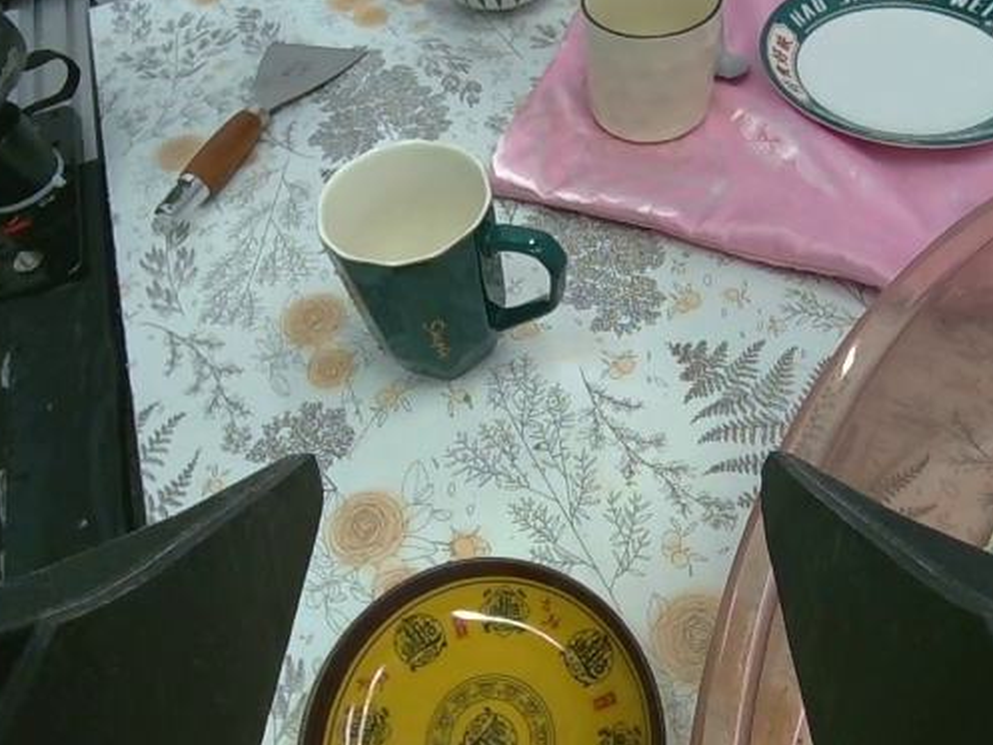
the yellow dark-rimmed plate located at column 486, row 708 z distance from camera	0.334 metres
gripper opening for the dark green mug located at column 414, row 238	0.082 metres
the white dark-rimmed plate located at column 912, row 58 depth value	0.552 metres
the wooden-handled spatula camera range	0.627 metres
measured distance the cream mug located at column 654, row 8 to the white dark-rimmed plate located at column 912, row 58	0.189 metres
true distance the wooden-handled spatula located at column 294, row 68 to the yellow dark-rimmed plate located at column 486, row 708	0.517 metres
